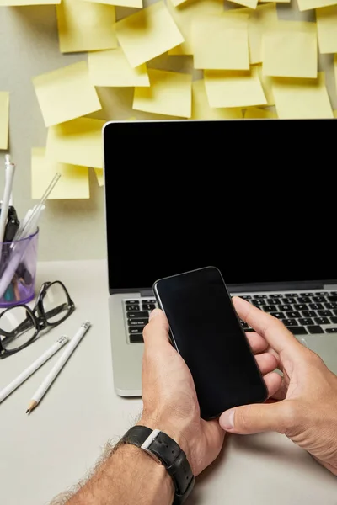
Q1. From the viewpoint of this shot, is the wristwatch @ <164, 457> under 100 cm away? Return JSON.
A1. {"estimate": true}

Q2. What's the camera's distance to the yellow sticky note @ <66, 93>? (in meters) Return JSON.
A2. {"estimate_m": 0.893}

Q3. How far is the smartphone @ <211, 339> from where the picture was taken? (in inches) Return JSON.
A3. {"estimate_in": 27.8}

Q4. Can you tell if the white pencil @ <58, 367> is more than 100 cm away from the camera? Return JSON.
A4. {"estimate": false}

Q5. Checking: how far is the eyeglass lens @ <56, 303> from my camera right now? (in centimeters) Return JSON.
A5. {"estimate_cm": 88.9}

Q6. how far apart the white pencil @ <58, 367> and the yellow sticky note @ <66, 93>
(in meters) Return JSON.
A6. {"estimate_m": 0.347}

